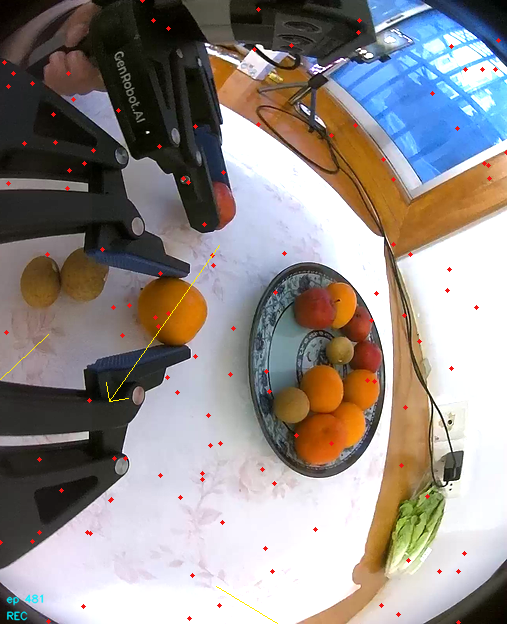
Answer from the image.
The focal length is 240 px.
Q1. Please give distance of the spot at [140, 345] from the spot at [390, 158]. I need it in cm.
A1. That's roughly 71 cm.

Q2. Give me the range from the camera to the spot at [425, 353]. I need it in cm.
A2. I'd estimate 40 cm.

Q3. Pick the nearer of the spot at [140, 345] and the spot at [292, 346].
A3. The spot at [140, 345] sits closer.

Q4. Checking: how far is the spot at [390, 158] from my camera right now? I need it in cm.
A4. 46 cm or so.

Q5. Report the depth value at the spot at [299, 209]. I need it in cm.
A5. The camera is 24 cm from the spot at [299, 209].

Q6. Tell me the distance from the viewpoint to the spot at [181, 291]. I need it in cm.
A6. The depth is 11 cm.

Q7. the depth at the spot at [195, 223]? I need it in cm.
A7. About 13 cm.

